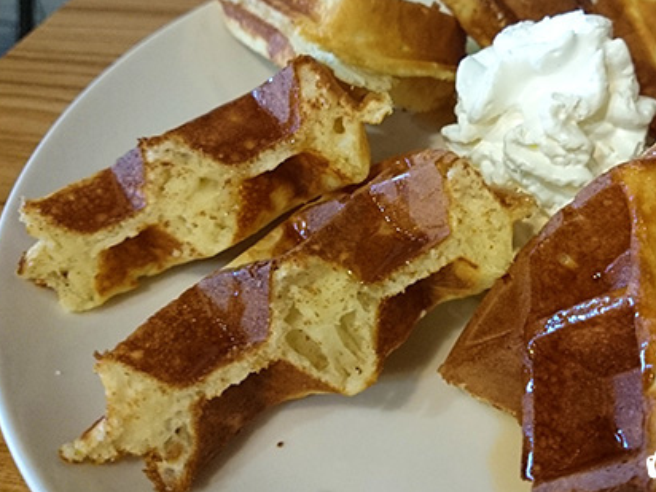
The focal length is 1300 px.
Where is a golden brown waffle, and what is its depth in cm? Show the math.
Position in the image: (296, 316)
Edges: (67, 459), (491, 191)
Span in the image = √((491 - 67)² + (459 - 191)²) = 502 px
Physical span ≈ 10.6 cm
Distance = focal length × physical span / span in the image = 1300 × 10.6 / 502 = 27.5 cm
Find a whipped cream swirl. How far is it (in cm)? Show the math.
Position in the image: (550, 107)
Edges: (451, 148), (634, 70)
Span in the image = √((634 - 451)² + (148 - 70)²) = 199 px
Physical span ≈ 4.9 cm
Distance = focal length × physical span / span in the image = 1300 × 4.9 / 199 = 32.0 cm
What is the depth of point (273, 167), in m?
0.301
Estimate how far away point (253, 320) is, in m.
0.272
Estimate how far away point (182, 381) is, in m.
0.267
